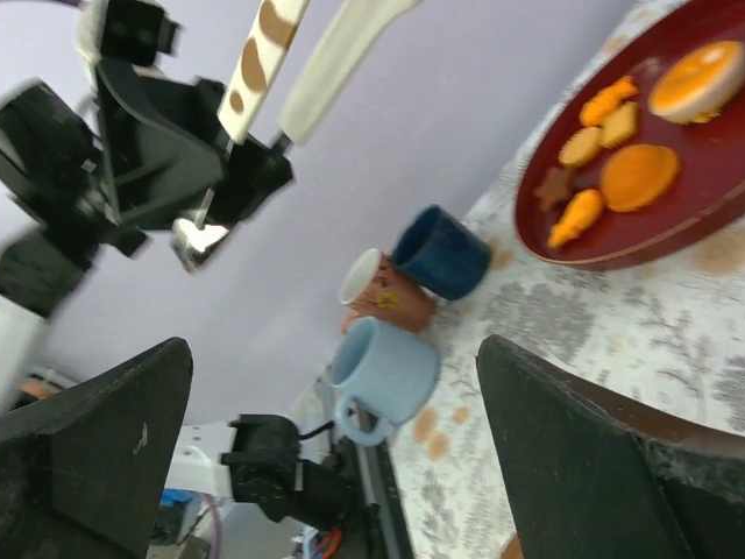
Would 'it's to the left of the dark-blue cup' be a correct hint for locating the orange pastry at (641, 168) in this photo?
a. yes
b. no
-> b. no
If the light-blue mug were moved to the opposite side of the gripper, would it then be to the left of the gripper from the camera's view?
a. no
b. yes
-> b. yes
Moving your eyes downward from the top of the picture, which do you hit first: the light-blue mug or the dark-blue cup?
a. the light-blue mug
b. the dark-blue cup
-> b. the dark-blue cup
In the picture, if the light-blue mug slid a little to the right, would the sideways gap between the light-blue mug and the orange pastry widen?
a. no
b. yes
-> a. no
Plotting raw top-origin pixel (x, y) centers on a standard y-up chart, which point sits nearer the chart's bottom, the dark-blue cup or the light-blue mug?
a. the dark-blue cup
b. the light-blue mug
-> a. the dark-blue cup
